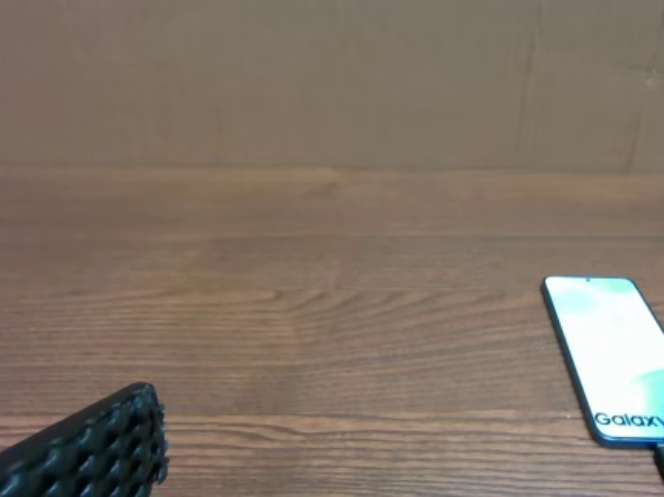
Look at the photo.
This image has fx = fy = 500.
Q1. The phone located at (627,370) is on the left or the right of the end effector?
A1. right

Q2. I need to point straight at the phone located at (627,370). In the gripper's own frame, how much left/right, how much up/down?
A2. right 14.6 cm / down 15.2 cm

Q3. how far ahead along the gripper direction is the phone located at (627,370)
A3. 18.3 cm

